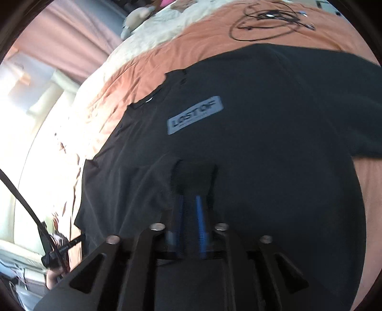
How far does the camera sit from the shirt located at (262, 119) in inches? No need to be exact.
6 inches.
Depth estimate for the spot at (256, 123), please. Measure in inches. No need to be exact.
6 inches.
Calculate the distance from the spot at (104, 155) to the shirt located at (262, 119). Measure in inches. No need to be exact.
14 inches.
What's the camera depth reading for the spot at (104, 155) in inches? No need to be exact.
13 inches.
